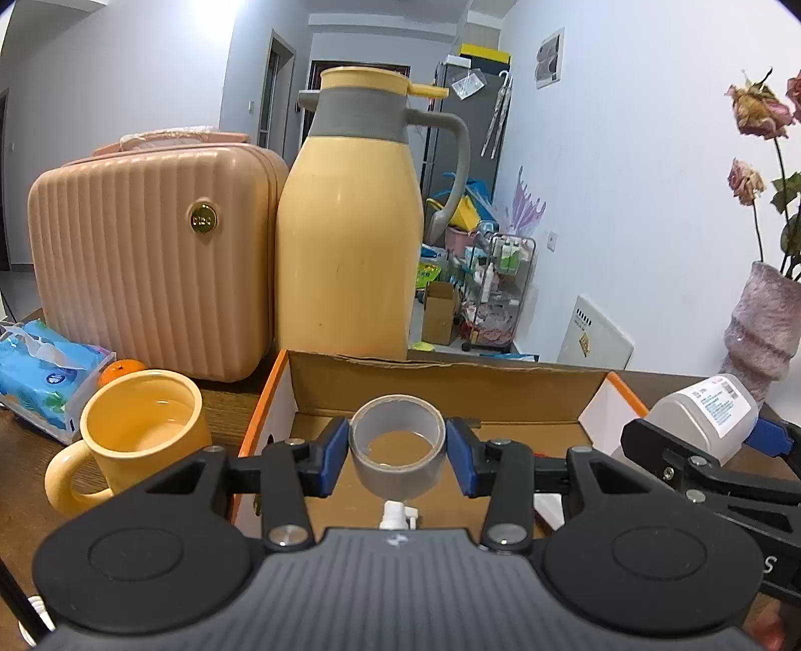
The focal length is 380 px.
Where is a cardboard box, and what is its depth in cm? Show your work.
Location: (440, 304)
Edges: (424, 310), (454, 314)
Apparent size = √((454 − 424)² + (314 − 310)²) = 30 px
True size ≈ 17.1 cm
Depth = focal length × true size ÷ apparent size = 380 × 17.1 ÷ 30 = 216.6 cm
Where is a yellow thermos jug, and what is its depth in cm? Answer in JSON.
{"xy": [349, 231], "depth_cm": 29.1}
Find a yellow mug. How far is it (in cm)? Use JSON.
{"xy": [145, 419], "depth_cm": 24.3}
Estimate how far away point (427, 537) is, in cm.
5.9
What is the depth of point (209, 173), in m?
0.253
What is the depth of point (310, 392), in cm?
33.2
